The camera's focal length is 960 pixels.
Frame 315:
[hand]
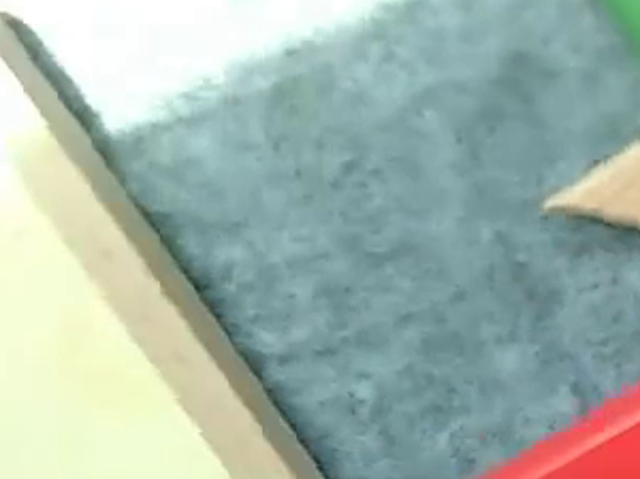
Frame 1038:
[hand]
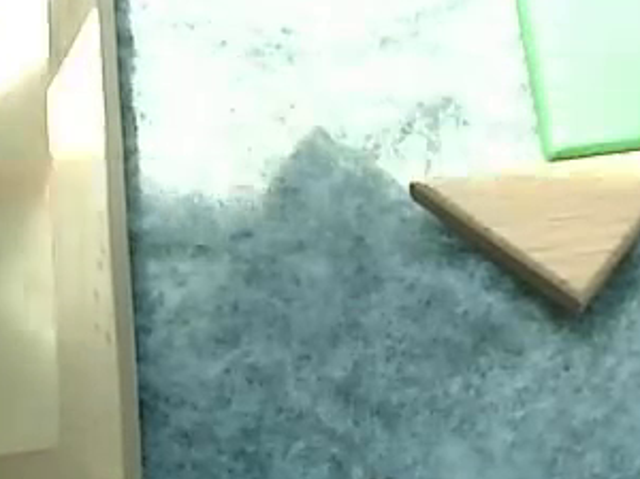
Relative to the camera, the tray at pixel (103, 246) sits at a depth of 0.164 m.
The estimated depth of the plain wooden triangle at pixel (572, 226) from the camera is 0.151 m.
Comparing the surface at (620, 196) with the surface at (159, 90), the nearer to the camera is the surface at (620, 196).
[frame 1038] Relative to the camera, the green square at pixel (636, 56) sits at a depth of 0.160 m.
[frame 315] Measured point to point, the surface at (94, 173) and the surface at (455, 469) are 0.073 m apart.
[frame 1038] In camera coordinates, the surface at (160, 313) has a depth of 0.167 m.
